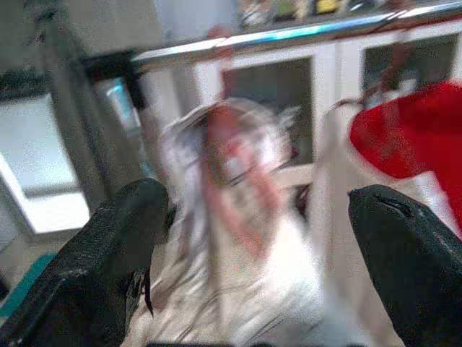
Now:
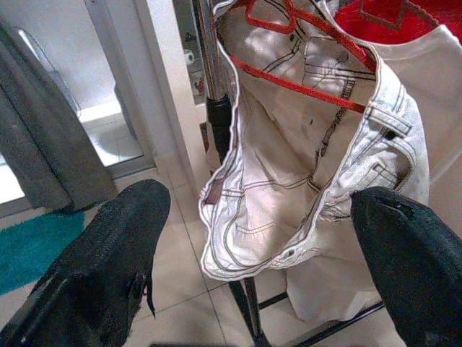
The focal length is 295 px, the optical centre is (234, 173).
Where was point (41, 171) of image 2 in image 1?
hidden
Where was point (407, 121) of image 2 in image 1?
out of view
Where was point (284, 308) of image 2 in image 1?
out of view
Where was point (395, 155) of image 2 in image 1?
out of view
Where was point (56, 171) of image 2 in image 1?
hidden
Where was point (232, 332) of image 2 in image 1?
out of view
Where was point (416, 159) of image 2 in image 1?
out of view
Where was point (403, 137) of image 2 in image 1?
out of view
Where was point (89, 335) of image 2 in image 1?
on the gripper
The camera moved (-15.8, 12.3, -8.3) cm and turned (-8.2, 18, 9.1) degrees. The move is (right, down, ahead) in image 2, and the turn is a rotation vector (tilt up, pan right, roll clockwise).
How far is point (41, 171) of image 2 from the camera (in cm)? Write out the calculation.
Match in image 1: hidden, so can't triangulate
Estimated depth: about 103.0 cm
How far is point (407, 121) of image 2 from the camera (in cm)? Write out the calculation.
Match in image 1: out of view, so can't triangulate
Estimated depth: about 25.4 cm
